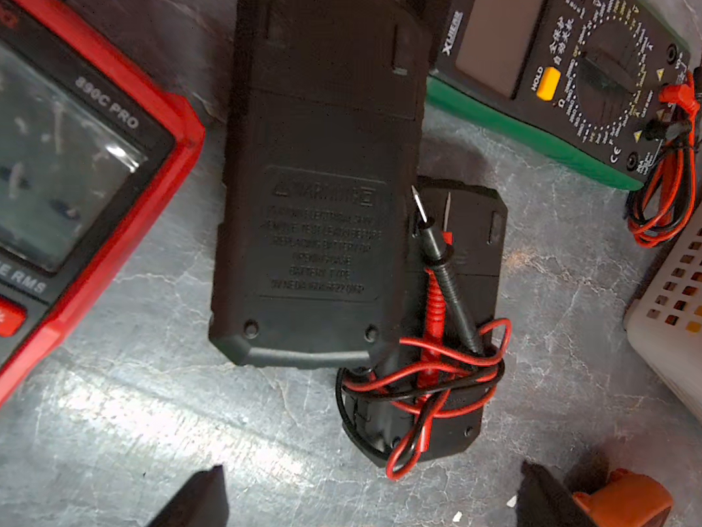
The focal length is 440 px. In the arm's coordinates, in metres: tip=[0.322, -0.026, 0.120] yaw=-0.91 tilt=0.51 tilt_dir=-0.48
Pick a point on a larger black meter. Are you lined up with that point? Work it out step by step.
Larger black meter: at (324, 157)
Where the gripper would land: (292, 363)
Gap right in the image ≈ 0.016 m
Gap up in the image ≈ 0.061 m
Image right, in the arm's axes = (cos(yaw), sin(yaw)) = (cos(-0.91), sin(-0.91)) = (0.614, -0.790)
Image up, in the arm's axes = (-sin(yaw), cos(yaw)) = (0.790, 0.614)
Move = gap right · image right + gap up · image up = 0.016 · (0.614, -0.790) + 0.061 · (0.790, 0.614) = (0.058, 0.025) m
New position = tip + move = (0.322, -0.026) + (0.058, 0.025) = (0.380, -0.001) m
Length of the move = √(0.058² + 0.025²) = 0.063 m
Lined up (within 0.02 m)? 0.063 ≥ 0.02, so no
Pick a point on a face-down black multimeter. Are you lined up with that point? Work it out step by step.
Face-down black multimeter: at (476, 258)
Where the gripper would land: (292, 363)
Gap right in the image ≈ 0.091 m
Gap up in the image ≈ 0.015 m
Image right, in the arm's axes = (cos(yaw), sin(yaw)) = (cos(-0.91), sin(-0.91)) = (0.614, -0.790)
Image up, in the arm's axes = (-sin(yaw), cos(yaw)) = (0.790, 0.614)
Move = gap right · image right + gap up · image up = 0.091 · (0.614, -0.790) + 0.015 · (0.790, 0.614) = (0.068, -0.063) m
New position = tip + move = (0.322, -0.026) + (0.068, -0.063) = (0.390, -0.089) m
Length of the move = √(0.068² + (-0.063)²) = 0.093 m
Lined up (within 0.02 m)? 0.093 ≥ 0.02, so no
